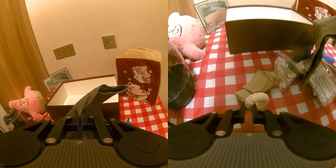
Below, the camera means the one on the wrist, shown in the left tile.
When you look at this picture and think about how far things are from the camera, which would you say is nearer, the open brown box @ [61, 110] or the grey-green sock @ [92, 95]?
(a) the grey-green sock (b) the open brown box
(a) the grey-green sock
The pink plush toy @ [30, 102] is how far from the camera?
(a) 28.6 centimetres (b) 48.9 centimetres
(b) 48.9 centimetres
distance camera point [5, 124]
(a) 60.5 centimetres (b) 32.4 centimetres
(b) 32.4 centimetres
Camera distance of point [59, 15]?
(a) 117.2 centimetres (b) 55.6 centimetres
(b) 55.6 centimetres
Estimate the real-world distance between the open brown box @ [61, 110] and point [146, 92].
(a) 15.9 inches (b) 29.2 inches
(a) 15.9 inches
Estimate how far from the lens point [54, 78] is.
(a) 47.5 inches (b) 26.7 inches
(b) 26.7 inches
